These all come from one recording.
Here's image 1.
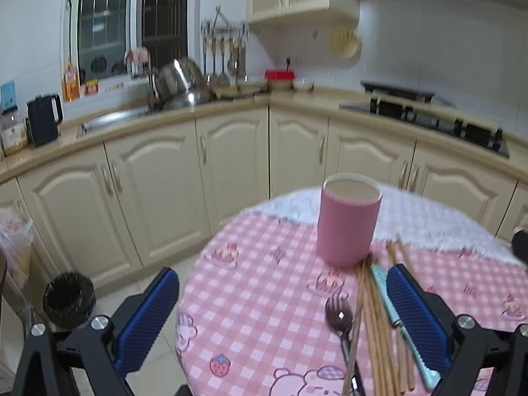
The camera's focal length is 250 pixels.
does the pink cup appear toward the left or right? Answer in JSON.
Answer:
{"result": "right"}
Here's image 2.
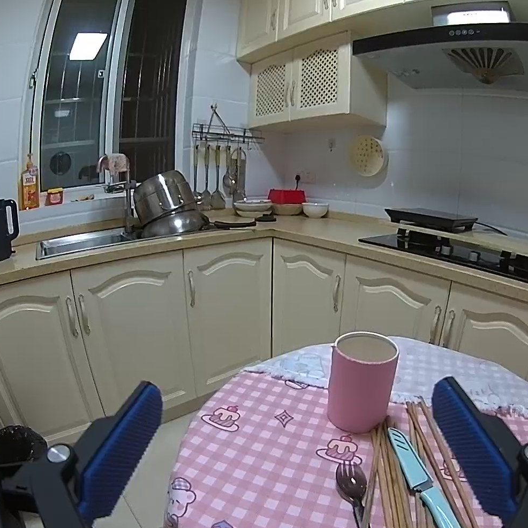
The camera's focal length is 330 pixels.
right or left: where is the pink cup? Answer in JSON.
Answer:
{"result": "right"}
